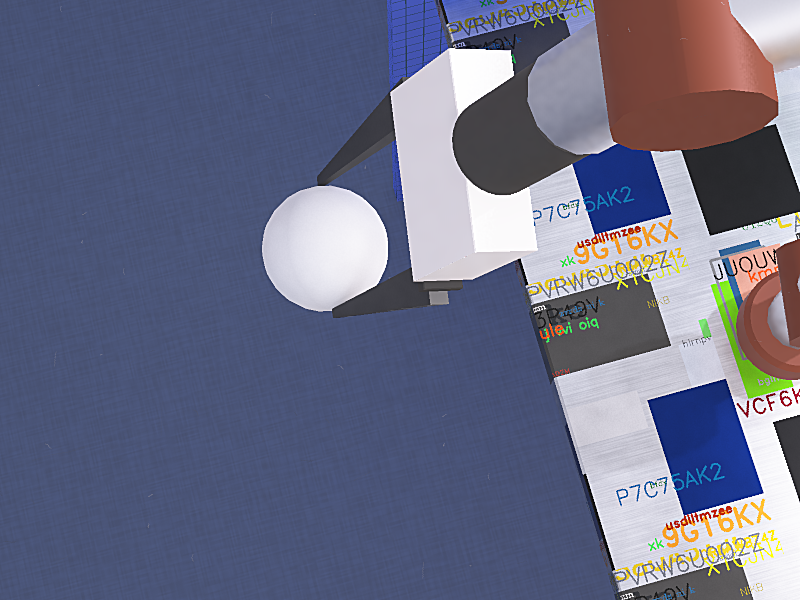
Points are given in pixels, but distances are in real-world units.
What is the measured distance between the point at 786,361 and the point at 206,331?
103.4cm

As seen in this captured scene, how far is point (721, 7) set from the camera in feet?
1.71

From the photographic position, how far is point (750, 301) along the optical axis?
3.676 feet

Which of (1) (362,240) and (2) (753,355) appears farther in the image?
(2) (753,355)

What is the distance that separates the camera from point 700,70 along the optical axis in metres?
0.51

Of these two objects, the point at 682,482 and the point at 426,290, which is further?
the point at 682,482

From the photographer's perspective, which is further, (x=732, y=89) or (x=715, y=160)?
(x=715, y=160)

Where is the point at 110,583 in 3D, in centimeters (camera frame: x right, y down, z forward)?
(-35.3, 34.5, 192.8)

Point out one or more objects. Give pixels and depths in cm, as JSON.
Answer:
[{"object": "ball", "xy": [324, 247], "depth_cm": 80.6}]

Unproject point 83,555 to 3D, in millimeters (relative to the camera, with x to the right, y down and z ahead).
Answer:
(-387, 313, 1936)

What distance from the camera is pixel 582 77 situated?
0.57m

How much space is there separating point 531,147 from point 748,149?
61.0 centimetres

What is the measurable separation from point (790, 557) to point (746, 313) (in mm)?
174

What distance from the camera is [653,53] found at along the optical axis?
20.48 inches

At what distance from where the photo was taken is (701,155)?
1183mm

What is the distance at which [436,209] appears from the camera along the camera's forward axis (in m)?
0.69

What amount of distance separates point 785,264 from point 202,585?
1084mm

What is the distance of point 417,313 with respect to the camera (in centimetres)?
200.8
